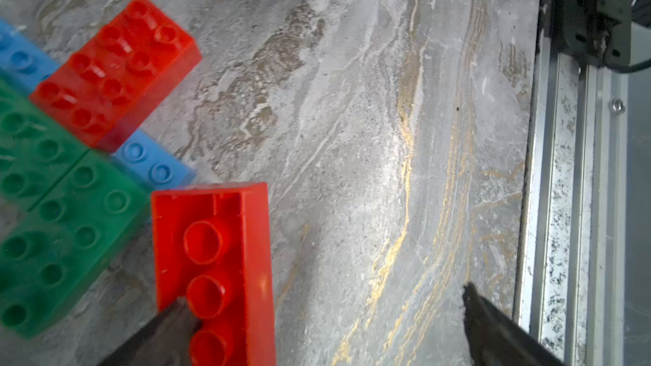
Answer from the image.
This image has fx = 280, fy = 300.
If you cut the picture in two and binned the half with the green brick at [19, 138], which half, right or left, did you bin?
Left.
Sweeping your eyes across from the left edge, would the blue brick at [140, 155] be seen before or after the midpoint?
Before.
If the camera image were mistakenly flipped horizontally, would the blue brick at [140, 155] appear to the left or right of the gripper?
Right.
